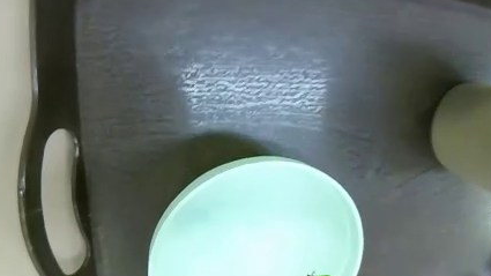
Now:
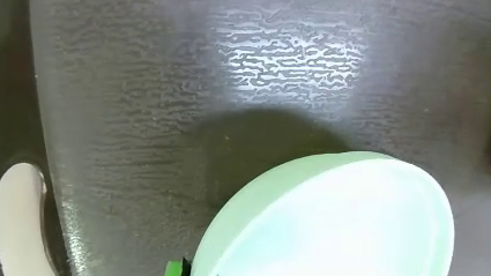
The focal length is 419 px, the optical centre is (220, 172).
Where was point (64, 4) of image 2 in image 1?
[100, 14]
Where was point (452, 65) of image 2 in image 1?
[384, 64]
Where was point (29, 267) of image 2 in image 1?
[56, 220]
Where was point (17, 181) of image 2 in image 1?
[56, 146]
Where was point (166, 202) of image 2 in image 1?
[169, 166]
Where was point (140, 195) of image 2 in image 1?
[149, 160]
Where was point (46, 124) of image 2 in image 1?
[82, 102]
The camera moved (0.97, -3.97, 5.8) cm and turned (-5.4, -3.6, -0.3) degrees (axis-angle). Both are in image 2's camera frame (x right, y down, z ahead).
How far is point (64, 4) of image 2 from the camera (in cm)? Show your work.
In image 1: (100, 14)
Lens distortion: too large to triangulate
Depth ≈ 14.5 cm
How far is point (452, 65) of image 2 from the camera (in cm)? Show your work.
In image 1: (384, 64)
Lens distortion: too large to triangulate
Depth ≈ 17.5 cm
